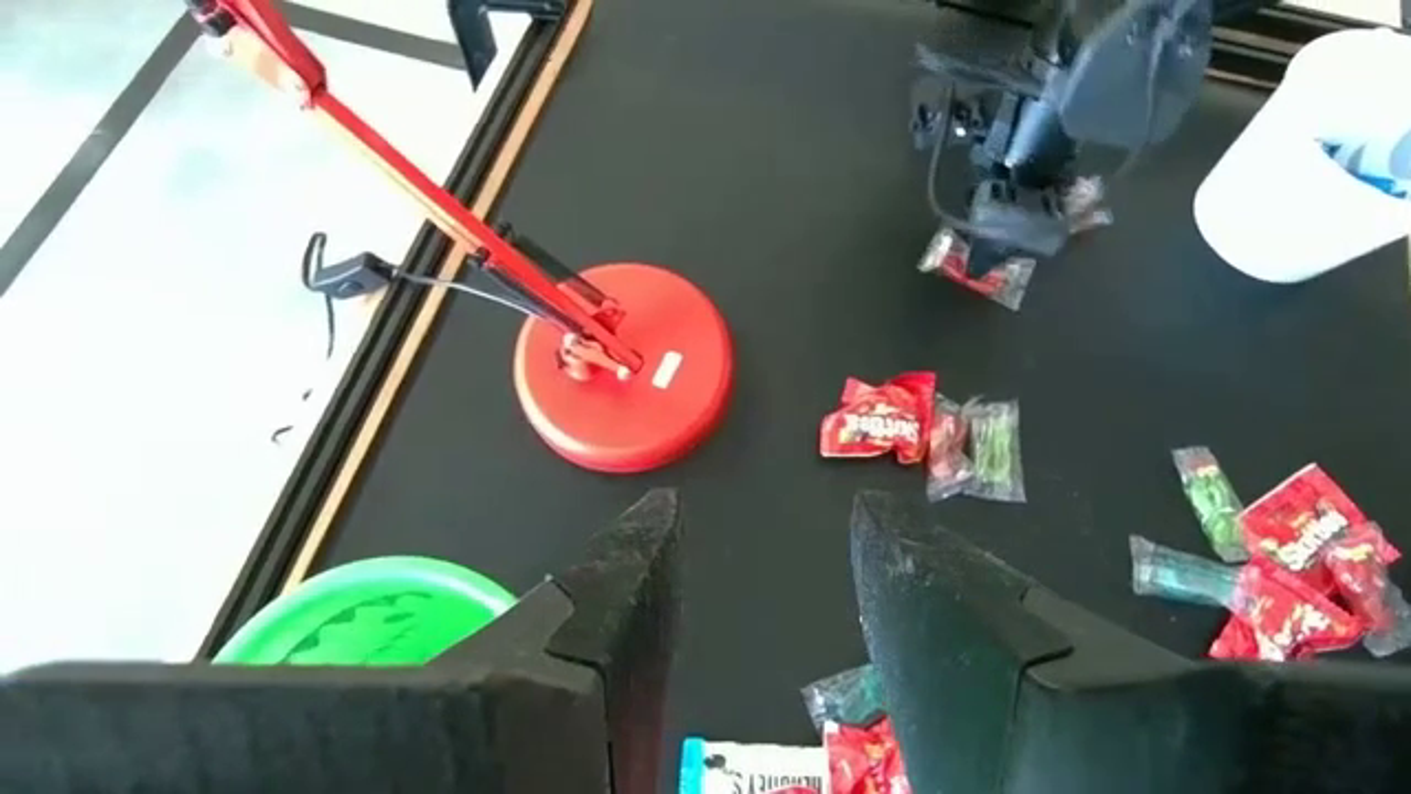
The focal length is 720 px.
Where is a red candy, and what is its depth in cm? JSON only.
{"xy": [878, 422], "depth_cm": 47.6}
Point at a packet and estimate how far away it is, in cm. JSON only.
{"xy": [1207, 488], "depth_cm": 48.0}
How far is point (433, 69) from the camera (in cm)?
170.8
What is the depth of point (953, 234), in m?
0.55
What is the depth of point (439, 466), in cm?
47.7
